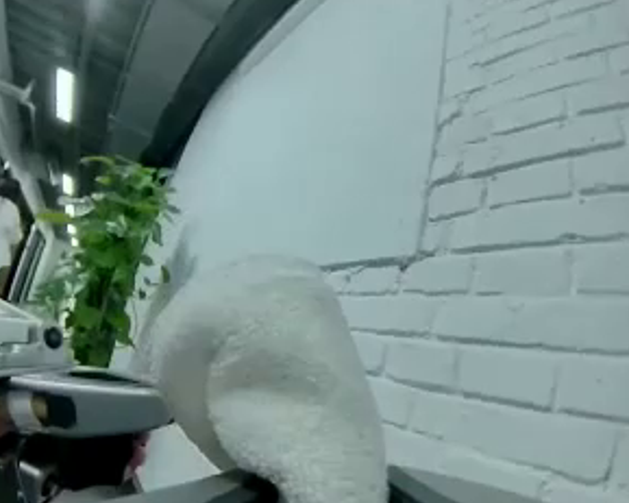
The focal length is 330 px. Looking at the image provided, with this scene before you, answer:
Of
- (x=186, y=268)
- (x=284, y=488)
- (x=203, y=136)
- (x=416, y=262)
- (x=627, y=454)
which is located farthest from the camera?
(x=203, y=136)

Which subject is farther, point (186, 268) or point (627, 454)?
point (186, 268)

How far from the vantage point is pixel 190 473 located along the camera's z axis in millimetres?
773

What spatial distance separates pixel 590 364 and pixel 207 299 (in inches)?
14.12

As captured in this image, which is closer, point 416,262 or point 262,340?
point 262,340

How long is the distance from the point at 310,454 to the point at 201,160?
2.45 metres

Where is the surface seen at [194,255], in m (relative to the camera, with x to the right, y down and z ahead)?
(-0.535, 0.012, 1.441)

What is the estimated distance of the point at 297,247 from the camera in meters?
0.78

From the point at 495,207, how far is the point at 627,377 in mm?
271

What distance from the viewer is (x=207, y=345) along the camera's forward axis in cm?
9.5

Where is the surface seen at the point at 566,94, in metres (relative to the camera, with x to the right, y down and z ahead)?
(0.356, -0.241, 0.387)

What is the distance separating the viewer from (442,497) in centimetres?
6.8

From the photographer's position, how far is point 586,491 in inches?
7.79

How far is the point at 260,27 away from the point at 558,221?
9.233 feet

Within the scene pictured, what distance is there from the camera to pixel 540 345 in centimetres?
30.1

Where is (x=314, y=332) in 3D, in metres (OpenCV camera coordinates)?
(0.000, 0.024, 0.095)

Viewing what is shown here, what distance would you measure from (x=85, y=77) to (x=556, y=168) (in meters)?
4.73

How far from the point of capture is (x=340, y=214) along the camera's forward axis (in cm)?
69.0

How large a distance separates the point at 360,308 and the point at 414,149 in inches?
12.23

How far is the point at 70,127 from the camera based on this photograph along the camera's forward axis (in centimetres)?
430.4

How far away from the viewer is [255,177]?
47.08 inches

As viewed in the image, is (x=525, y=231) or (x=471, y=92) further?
(x=471, y=92)

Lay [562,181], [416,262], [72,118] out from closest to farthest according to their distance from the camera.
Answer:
[562,181]
[416,262]
[72,118]
